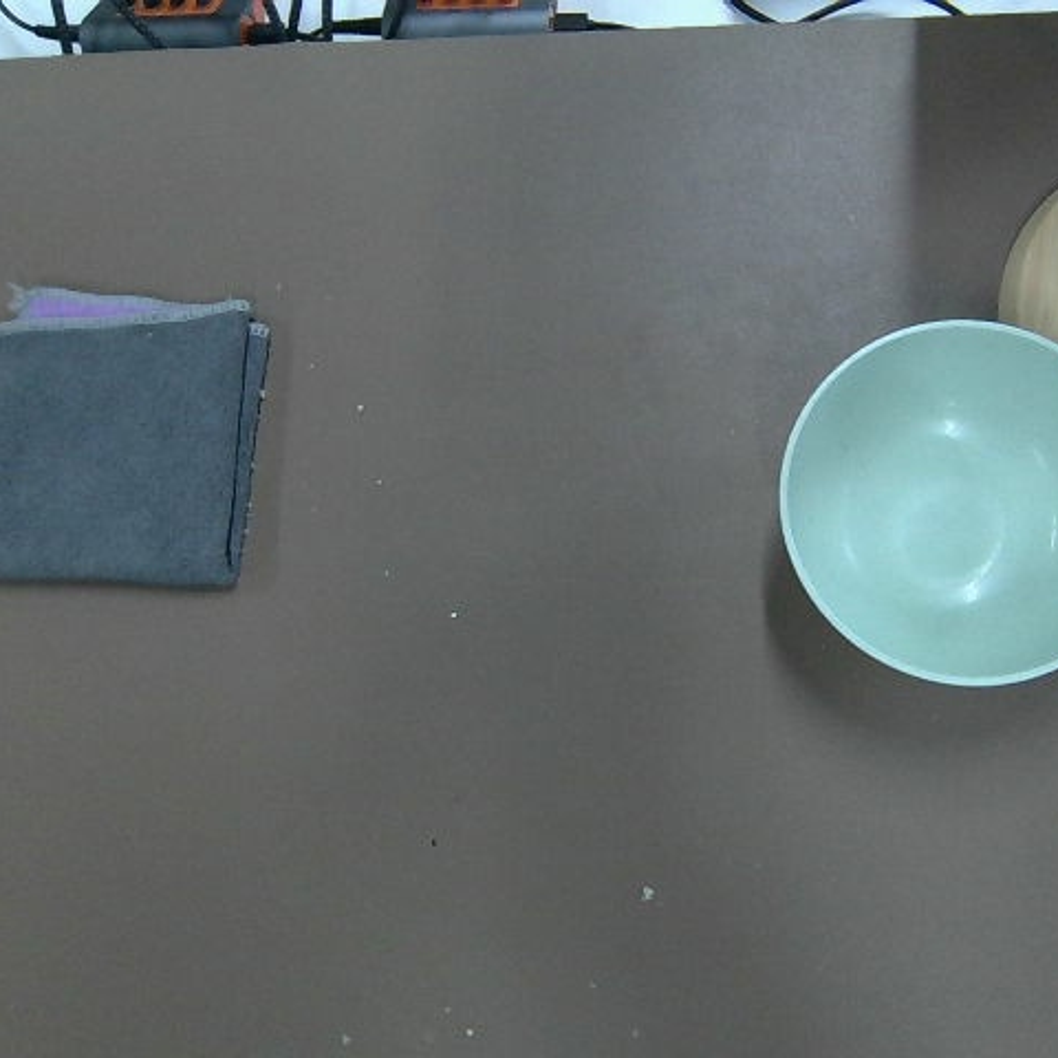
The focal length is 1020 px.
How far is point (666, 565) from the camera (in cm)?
42.8
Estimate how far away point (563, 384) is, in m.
0.444
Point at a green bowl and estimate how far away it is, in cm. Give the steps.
Pixel: (968, 479)
Endpoints: (969, 322), (969, 684)
Size in pixels = 684 − 322 = 362 px
True size ≈ 13.3 cm
Distance from the camera = focal length × true size ÷ size in pixels = 1020 × 13.3 ÷ 362 = 37.5 cm
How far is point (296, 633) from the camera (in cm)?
43.4
